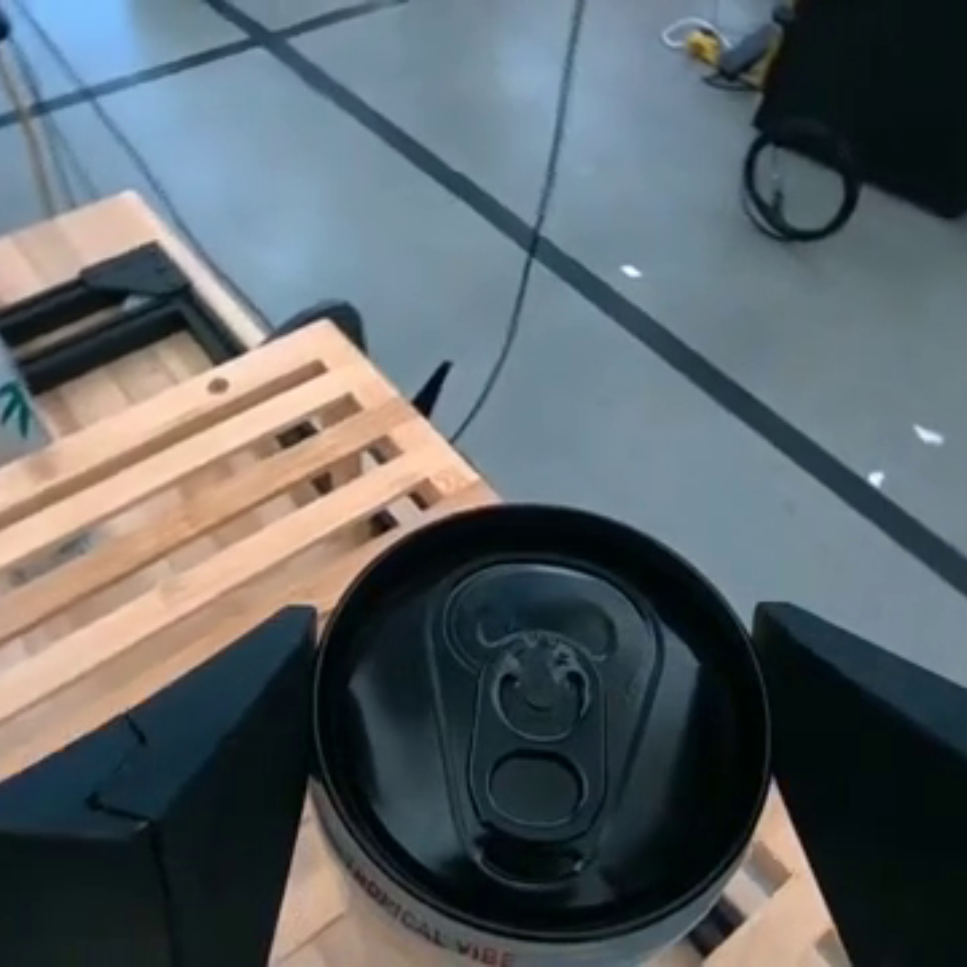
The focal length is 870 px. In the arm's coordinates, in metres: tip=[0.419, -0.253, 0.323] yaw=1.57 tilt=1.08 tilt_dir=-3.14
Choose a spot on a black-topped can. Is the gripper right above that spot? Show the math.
Black-topped can: pixel (541, 723)
Spot straight below the gripper: (547, 637)
Offset right in the image ≈ -0.001 m
Offset up in the image ≈ -0.014 m
Image right, in the arm's axes = (cos(yaw), sin(yaw)) = (cos(1.57), sin(1.57)) = (0.001, 1.000)
Image up, in the arm's axes = (-sin(yaw), cos(yaw)) = (-1.000, 0.001)
Move = offset right × image right + offset up × image up = -0.001 × (0.001, 1.000) + (-0.014) × (-1.000, 0.001) = (0.014, -0.001) m
New position = tip + move = (0.419, -0.253) + (0.014, -0.001) = (0.433, -0.254) m
Length of the move = √(0.014² + (-0.001)²) = 0.014 m
Lined up (within 0.02 m)? 0.014 < 0.02, so yes
